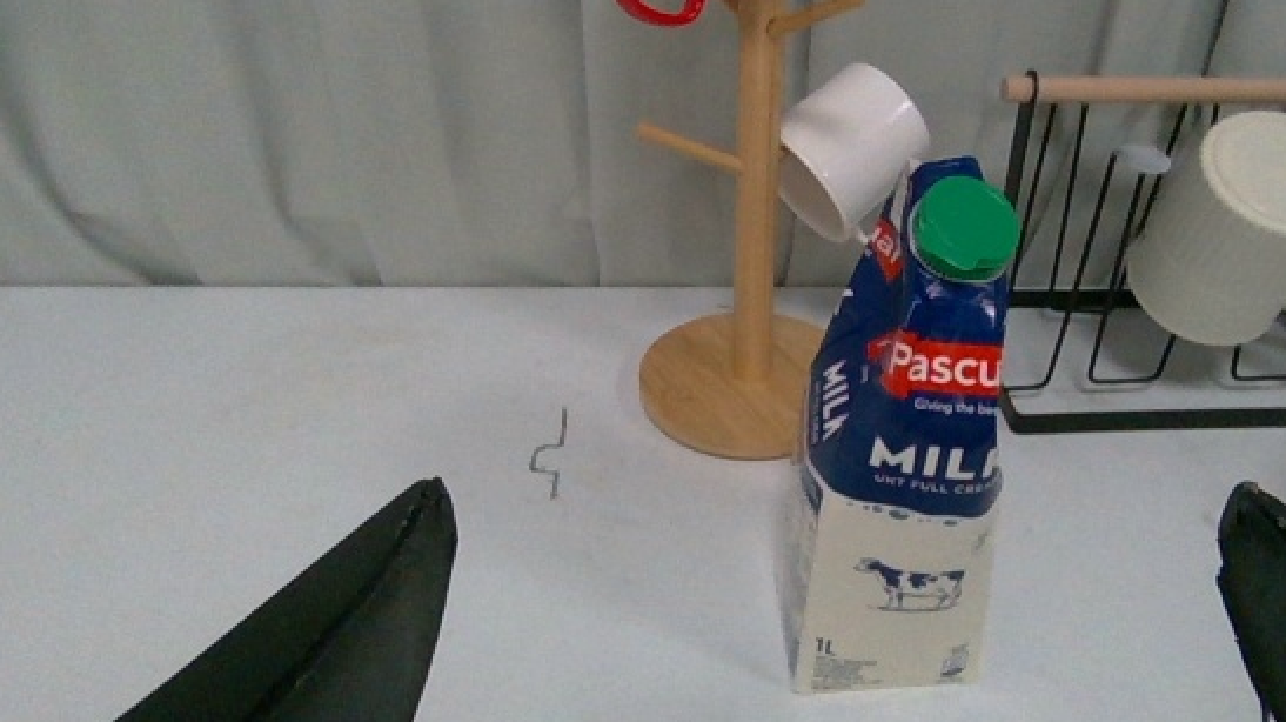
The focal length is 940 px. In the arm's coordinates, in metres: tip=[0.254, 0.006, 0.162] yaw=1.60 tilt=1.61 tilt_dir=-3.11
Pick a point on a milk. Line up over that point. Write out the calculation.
Milk: at (903, 443)
Going straight down, the gripper lands: below the image
Gap right in the image: about 0.049 m
Gap up in the image: about 0.154 m
Image right, in the arm's axes = (cos(yaw), sin(yaw)) = (cos(1.60), sin(1.60)) = (-0.029, 1.000)
Image up, in the arm's axes = (-sin(yaw), cos(yaw)) = (-1.000, -0.029)
Move = gap right * image right + gap up * image up = 0.049 * (-0.029, 1.000) + 0.154 * (-1.000, -0.029) = (-0.155, 0.045) m
New position = tip + move = (0.254, 0.006) + (-0.155, 0.045) = (0.099, 0.051) m
Distance to move = sqrt((-0.155)^2 + 0.045^2) = 0.161 m
Already lined up (within 0.02 m)? 0.161 >= 0.02, so no
